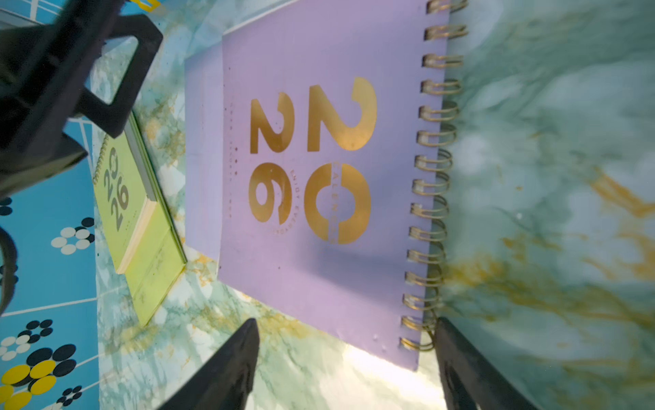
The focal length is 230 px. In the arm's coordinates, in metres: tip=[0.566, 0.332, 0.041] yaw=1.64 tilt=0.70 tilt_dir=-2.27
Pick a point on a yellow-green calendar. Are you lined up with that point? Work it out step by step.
Yellow-green calendar: at (131, 206)
Where the gripper would land, going straight down: (363, 311)
Gap right in the image ≈ -0.289 m
Gap up in the image ≈ 0.044 m
Image right, in the arm's axes = (cos(yaw), sin(yaw)) = (cos(1.64), sin(1.64)) = (-0.069, 0.998)
Image up, in the arm's axes = (-sin(yaw), cos(yaw)) = (-0.998, -0.069)
Move = gap right × image right + gap up × image up = -0.289 × (-0.069, 0.998) + 0.044 × (-0.998, -0.069) = (-0.024, -0.291) m
Target = tip + move = (0.566, 0.332) + (-0.024, -0.291) = (0.542, 0.041) m
Length of the move = √((-0.024)² + (-0.291)²) = 0.292 m
Lined up (within 0.02 m)? 0.292 ≥ 0.02, so no
